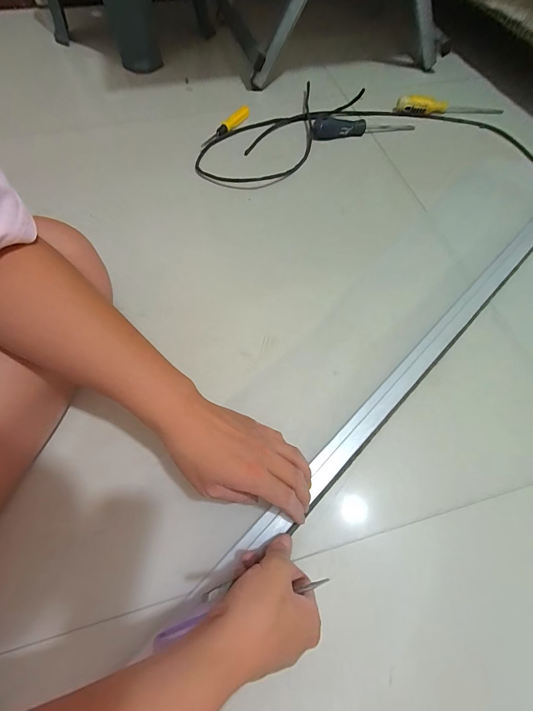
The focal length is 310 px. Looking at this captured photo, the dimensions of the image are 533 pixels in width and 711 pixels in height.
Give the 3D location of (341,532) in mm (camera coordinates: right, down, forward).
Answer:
(76, 179, 317)

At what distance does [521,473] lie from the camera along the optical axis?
345 mm

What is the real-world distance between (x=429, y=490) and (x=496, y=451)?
0.100 meters

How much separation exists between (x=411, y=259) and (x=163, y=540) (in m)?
0.475

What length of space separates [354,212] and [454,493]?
1.356 feet

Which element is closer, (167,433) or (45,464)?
(167,433)

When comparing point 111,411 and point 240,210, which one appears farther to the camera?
point 240,210

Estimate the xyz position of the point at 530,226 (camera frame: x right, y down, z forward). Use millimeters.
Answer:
(420, -205, 501)

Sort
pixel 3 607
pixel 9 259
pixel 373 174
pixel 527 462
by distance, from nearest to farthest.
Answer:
pixel 9 259
pixel 3 607
pixel 527 462
pixel 373 174

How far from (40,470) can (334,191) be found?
56.0cm

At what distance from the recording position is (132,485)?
0.331 m

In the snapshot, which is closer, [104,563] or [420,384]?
[104,563]

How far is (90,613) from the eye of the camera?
0.283 meters

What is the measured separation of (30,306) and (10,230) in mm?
55

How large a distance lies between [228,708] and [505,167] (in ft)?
2.751

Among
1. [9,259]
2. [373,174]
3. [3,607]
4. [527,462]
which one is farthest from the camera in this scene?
[373,174]

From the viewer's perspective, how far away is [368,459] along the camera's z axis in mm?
343

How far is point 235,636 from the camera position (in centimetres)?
19.5

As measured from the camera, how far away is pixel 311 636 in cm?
23.0

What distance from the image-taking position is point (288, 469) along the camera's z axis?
0.928 ft

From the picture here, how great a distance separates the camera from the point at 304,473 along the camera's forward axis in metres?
0.296

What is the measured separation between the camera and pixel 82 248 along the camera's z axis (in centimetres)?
35.1

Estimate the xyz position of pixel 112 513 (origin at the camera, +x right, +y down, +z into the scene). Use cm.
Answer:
(-15.5, 15.9, 31.6)
